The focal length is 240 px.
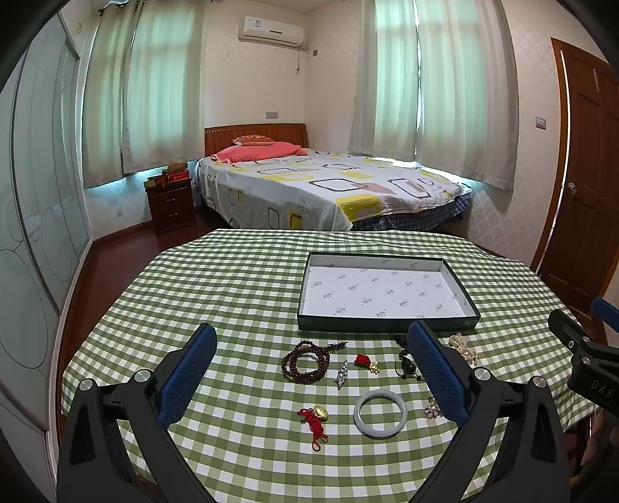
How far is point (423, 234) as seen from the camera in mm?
752

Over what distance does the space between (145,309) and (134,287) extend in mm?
109

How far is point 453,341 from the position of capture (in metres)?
0.33

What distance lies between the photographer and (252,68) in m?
2.09

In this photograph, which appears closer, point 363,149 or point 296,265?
point 296,265

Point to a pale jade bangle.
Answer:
(380, 413)

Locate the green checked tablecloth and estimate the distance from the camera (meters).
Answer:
(240, 279), 0.504 meters

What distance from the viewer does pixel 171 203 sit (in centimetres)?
189.2

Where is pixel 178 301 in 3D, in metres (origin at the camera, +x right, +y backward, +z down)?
(-0.277, -0.427, 0.089)

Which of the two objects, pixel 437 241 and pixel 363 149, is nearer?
pixel 437 241

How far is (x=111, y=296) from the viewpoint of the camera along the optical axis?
3.734ft

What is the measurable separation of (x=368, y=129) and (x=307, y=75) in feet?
4.59

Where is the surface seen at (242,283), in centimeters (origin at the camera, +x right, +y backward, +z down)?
(-14.9, -48.9, 5.2)

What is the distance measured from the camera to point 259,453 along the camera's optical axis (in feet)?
0.65

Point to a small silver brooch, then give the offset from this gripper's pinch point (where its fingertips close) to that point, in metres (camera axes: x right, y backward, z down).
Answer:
(341, 373), offset (0.041, -0.172, 0.126)

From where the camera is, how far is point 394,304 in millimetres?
434

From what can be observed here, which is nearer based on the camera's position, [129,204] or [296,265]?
[296,265]

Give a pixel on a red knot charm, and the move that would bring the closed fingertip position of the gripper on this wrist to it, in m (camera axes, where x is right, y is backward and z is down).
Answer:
(366,363), offset (0.077, -0.182, 0.115)

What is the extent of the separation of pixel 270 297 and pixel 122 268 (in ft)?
5.63

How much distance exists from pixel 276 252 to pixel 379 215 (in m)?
0.50

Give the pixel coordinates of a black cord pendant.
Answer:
[406, 362]

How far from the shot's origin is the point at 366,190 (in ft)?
3.13

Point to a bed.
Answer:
[329,186]
